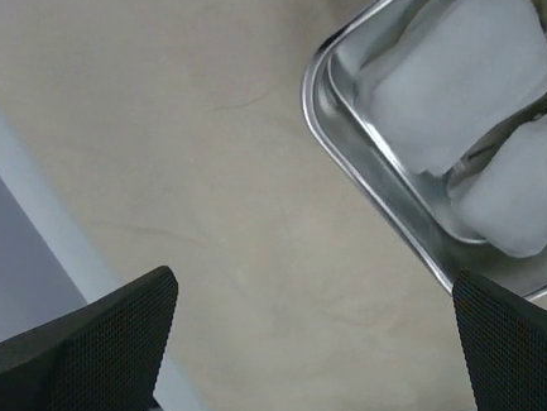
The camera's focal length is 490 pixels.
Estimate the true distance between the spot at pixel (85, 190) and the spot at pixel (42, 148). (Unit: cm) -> 3.7 cm
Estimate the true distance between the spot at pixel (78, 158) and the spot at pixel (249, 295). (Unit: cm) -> 14.4 cm
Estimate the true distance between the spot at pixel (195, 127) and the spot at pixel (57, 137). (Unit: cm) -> 9.6 cm
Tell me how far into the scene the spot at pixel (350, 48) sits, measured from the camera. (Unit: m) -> 0.244 m
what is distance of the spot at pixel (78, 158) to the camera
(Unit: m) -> 0.327 m
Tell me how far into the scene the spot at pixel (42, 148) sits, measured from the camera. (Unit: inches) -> 13.0 in
